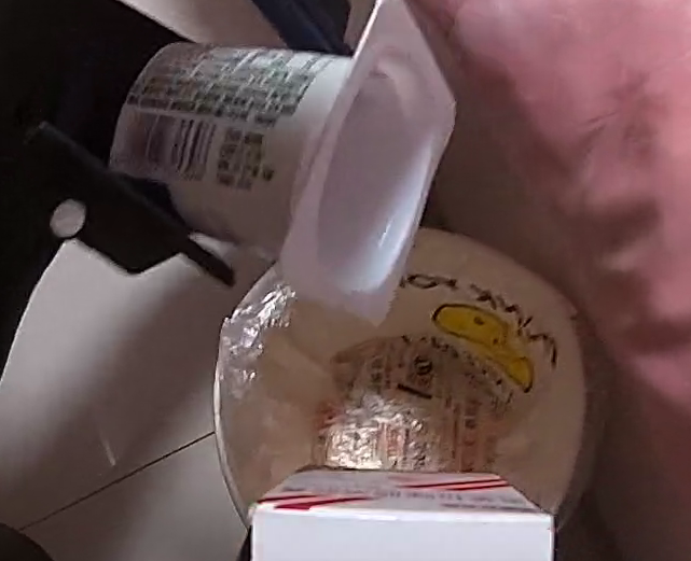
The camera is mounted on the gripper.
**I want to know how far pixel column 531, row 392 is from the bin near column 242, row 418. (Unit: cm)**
22.6 centimetres

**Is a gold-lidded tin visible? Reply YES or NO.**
NO

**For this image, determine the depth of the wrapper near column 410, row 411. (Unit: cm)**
65.9 centimetres

